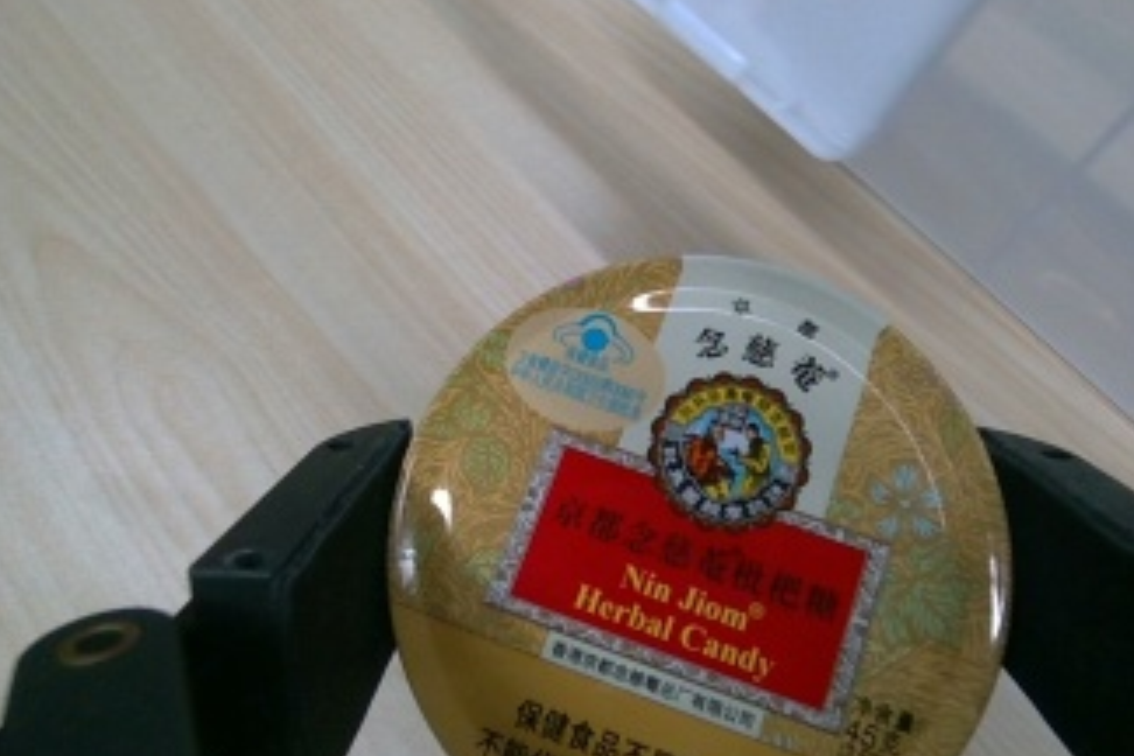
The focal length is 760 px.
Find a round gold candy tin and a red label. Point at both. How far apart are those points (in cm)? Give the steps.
Round gold candy tin: at (698, 558), depth: about 7.2 cm
Red label: at (736, 600), depth: about 7.1 cm
Difference across the image: about 0.5 cm
Depth difference = 7.2 - 7.1 = 0.1 cm
Distance = sqrt(difference across the image^2 + depth difference^2) = sqrt(0.5^2 + 0.1^2) = 0.5 cm
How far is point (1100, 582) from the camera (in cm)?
6.9
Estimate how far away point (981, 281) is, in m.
0.180
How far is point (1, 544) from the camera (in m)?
0.161
